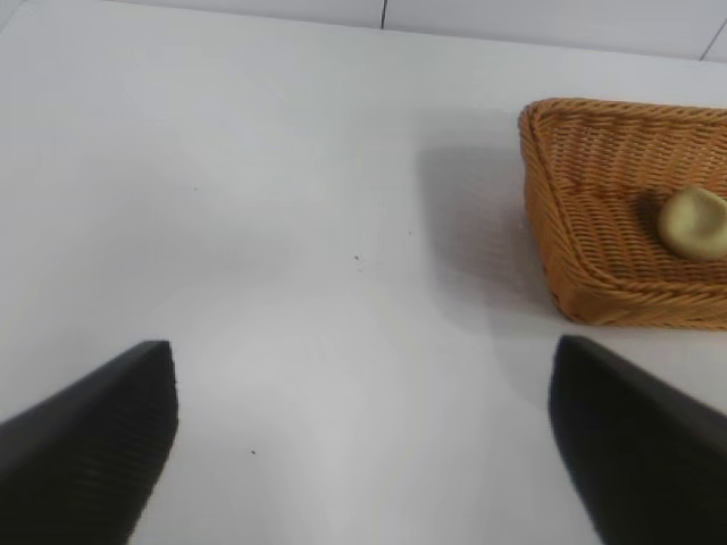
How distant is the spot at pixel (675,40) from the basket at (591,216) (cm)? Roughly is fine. around 34 centimeters
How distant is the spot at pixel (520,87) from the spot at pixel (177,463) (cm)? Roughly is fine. around 49 centimeters
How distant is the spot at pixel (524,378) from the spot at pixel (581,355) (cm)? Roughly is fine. around 31 centimeters
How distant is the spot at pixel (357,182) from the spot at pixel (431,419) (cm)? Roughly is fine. around 22 centimeters
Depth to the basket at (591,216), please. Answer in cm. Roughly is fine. around 50 centimeters
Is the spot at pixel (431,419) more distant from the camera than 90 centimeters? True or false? false
